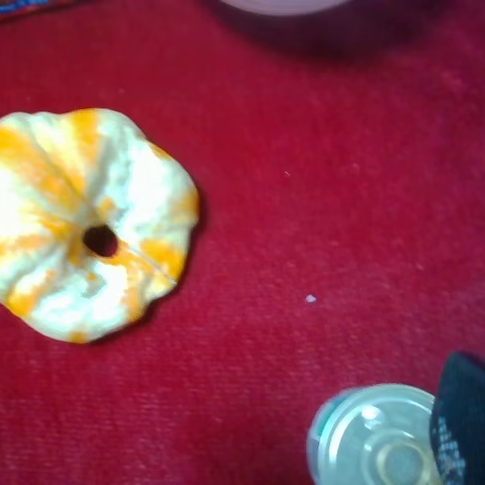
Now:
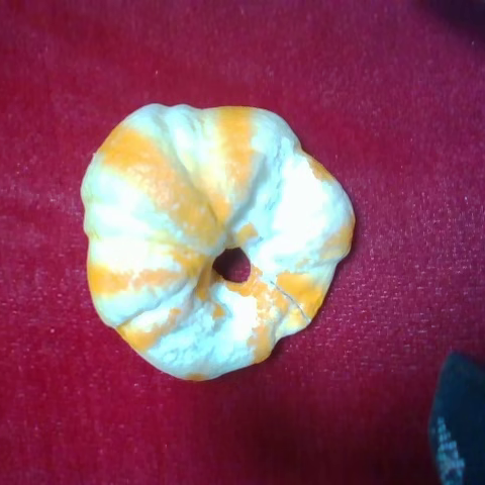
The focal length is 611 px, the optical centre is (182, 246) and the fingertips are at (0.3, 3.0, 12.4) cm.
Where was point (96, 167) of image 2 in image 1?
out of view
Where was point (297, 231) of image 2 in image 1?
[148, 201]
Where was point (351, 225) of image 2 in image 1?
[191, 195]
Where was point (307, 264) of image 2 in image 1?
[161, 229]
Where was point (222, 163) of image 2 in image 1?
[74, 145]
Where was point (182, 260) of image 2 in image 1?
[50, 226]
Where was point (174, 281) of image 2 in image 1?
[45, 244]
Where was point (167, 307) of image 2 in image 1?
[42, 269]
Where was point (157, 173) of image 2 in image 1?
[20, 154]
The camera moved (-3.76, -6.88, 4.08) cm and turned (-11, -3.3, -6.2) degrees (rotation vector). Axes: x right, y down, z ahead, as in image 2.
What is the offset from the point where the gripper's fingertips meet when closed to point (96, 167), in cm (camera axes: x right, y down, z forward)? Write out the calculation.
Same point in image 1: out of view, so can't triangulate
Estimated depth: about 22.3 cm
Right of the camera = (x - centre x) * depth / focal length = (96 - 182) * 22.3 / 611 = -3.1 cm
Down from the camera = (y - centre y) * depth / focal length = (167 - 246) * 22.3 / 611 = -2.9 cm
Offset = (right, down, depth) - fingertips = (-3.1, -2.9, 22.3) - (0.3, 3.0, 12.4) = (-3.4, -5.9, 9.9) cm
If I closed now, would that point be between the fingertips? no
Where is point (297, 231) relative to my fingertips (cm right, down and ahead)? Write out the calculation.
Same point in image 1: (148, 201)
Lens distortion: small
Without the rotation = (148, 201) rotated by (11, 3.3, 6.2) degrees = (194, 79)
Shift in y = 79 - 231 = -152 px
Pixels from centre = 79 - 246 = -167 px
Depth = (focal length * move down - pixels from centre * move ahead) / shift = (611 * (-6.88) - (-167) * 4.08) / (-152) = (-4203.68 - (-681.36)) / (-152) = -3522.32 / (-152) = 23.2 cm
Right of the camera = (x - centre x) * depth / focal length = (297 - 182) * 23.2 / 611 = 4.4 cm
Down from the camera = (y - centre y) * depth / focal length = (231 - 246) * 23.2 / 611 = -0.6 cm
Offset = (right, down, depth) - fingertips = (4.4, -0.6, 23.2) - (0.3, 3.0, 12.4) = (4.1, -3.6, 10.8) cm
If I closed now, would that point be between the fingertips? no
